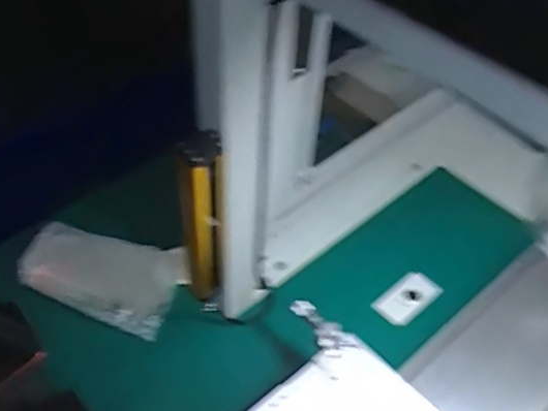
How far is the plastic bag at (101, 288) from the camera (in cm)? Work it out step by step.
Endpoints: (32, 240), (173, 299)
Real span ~ 19.0 cm
Span in pixels = sqrt((173 - 32)**2 + (299 - 240)**2) = 153 px
Focal length ~ 600 px
Depth = focal length * real span / span in pixels = 600 * 19.0 / 153 = 74.5 cm
